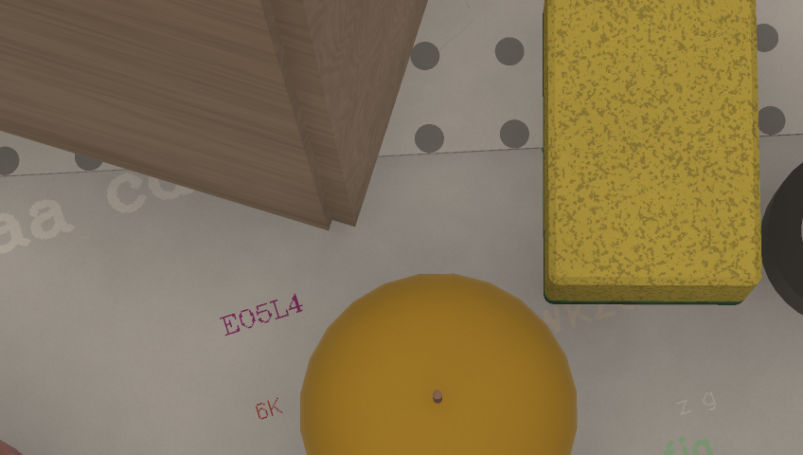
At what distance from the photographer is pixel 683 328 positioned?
0.664 meters

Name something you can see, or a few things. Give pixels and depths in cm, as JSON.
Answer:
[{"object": "sponge", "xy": [651, 152], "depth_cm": 63.1}]

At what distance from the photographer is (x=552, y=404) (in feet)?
1.973

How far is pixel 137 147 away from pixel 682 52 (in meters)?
0.158

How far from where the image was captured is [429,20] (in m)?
0.681

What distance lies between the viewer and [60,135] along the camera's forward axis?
65.2 cm

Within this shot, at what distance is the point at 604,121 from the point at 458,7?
0.241 ft

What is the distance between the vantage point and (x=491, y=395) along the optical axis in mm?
591

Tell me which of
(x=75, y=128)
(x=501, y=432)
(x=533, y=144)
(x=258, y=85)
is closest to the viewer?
(x=258, y=85)

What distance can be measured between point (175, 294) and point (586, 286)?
0.416 ft

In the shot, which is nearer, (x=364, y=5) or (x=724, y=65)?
(x=364, y=5)

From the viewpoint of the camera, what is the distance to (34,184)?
0.676 m

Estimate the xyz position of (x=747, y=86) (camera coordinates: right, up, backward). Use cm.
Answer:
(9.9, 4.0, -63.4)

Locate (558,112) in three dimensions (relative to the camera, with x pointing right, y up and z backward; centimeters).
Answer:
(4.5, 3.3, -63.4)

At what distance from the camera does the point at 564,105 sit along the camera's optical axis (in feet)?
2.081

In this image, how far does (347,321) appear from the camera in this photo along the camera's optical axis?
2.005ft

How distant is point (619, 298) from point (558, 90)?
0.212 ft

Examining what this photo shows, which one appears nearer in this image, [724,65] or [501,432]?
[501,432]
